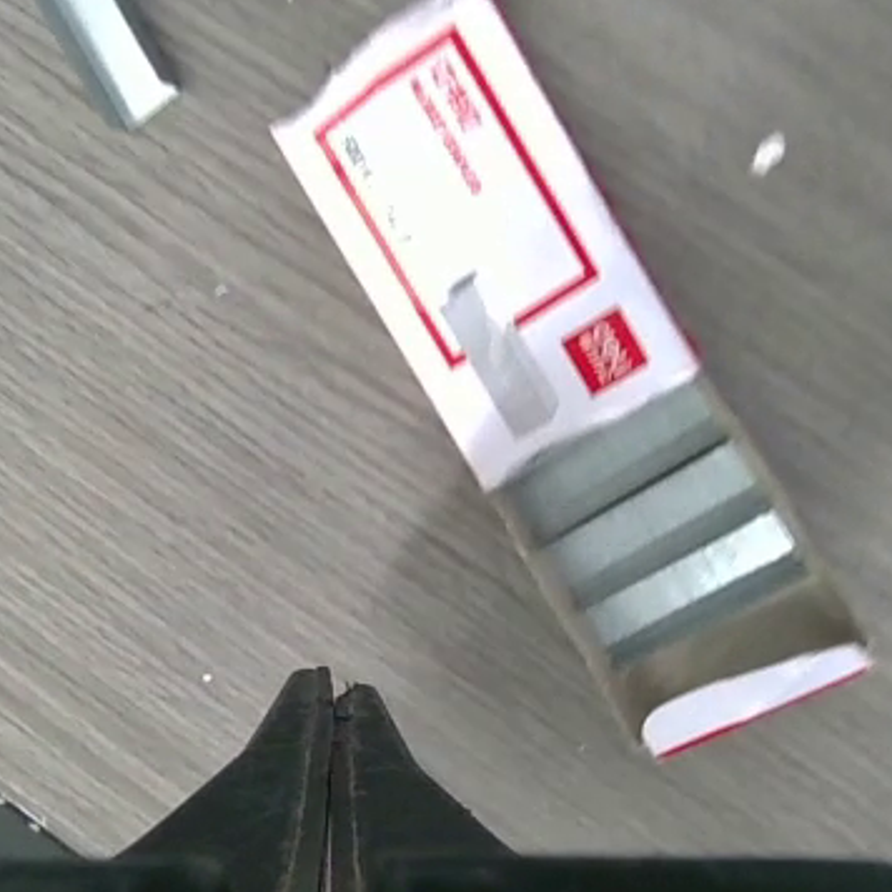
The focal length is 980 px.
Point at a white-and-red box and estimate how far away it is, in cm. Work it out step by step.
Location: (547, 314)
Opposite edges: (367, 42), (763, 715)
Size in the image = sqrt((763 - 367)^2 + (715 - 42)^2) = 781 px
True size ≈ 12.3 cm
Distance = focal length * true size / size in the image = 980 * 12.3 / 781 = 15.4 cm
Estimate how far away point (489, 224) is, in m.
0.15
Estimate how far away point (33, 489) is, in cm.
19.8
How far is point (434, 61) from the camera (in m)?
0.14
